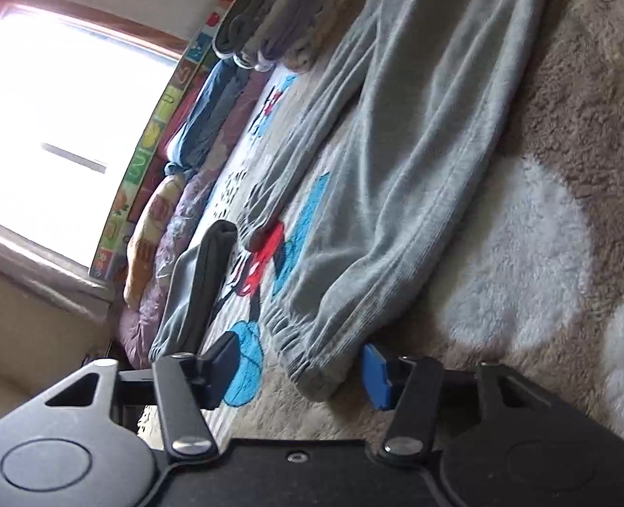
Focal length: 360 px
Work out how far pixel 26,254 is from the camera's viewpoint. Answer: 1358 millimeters
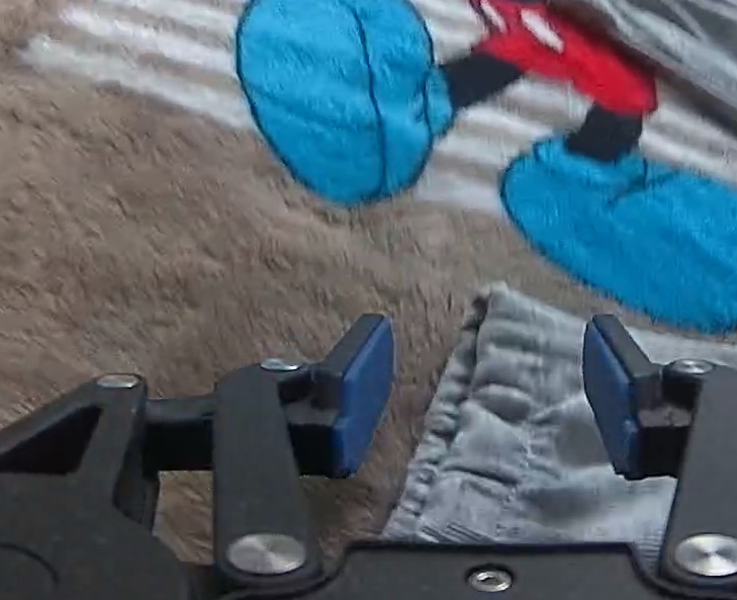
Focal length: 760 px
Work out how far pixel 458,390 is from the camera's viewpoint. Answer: 179 millimeters
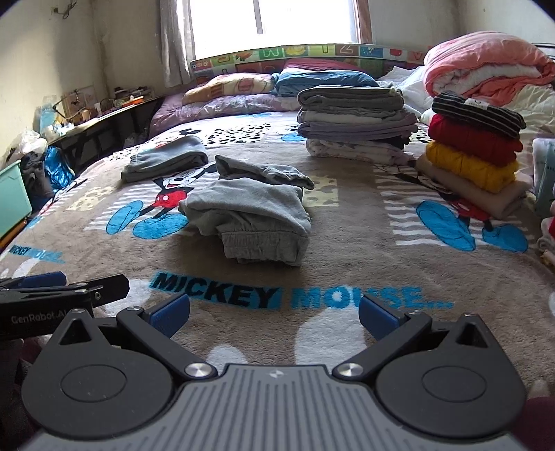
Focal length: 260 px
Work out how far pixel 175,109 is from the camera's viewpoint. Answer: 1443 millimeters
